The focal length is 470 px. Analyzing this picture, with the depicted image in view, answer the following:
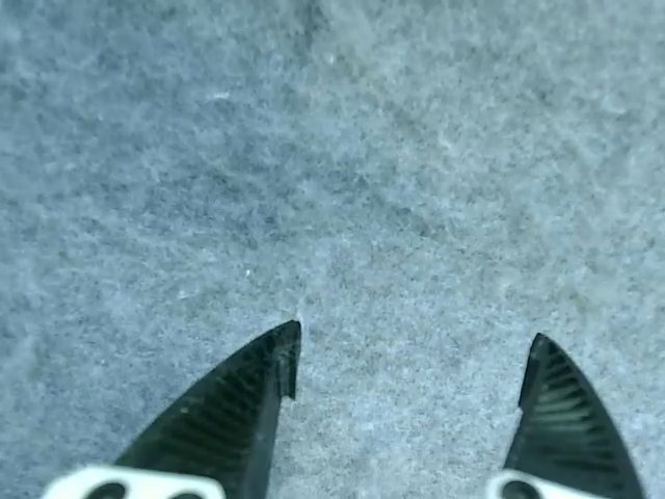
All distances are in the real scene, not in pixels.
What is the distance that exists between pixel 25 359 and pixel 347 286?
0.364 ft

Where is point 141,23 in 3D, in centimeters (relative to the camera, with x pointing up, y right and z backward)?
(6.8, -6.1, -14.1)

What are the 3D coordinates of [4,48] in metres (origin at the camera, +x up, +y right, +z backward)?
(0.061, -0.102, -0.140)

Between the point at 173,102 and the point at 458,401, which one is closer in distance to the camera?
the point at 173,102

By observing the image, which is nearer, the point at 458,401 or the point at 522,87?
the point at 522,87

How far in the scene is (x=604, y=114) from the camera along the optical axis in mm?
153

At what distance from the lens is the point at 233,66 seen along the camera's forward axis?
0.473 feet

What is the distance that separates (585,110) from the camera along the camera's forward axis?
0.15 m

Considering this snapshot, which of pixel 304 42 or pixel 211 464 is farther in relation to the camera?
pixel 304 42

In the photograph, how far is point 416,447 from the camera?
0.565ft

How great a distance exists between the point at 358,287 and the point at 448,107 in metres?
0.07

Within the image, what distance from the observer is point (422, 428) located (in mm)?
171

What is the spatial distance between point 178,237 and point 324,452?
3.61 inches

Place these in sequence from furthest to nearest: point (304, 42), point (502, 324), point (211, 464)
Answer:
point (502, 324) → point (304, 42) → point (211, 464)

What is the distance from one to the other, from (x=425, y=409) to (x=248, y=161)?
106 mm

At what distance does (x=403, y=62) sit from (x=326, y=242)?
6.2cm

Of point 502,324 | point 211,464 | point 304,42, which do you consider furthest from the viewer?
point 502,324

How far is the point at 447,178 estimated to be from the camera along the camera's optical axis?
0.15 metres

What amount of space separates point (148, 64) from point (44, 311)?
0.284ft

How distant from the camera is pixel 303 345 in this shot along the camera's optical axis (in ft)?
0.53

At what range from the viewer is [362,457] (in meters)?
0.17

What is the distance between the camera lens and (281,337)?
117 millimetres

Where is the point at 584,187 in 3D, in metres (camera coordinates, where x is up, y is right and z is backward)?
(0.021, 0.080, -0.157)
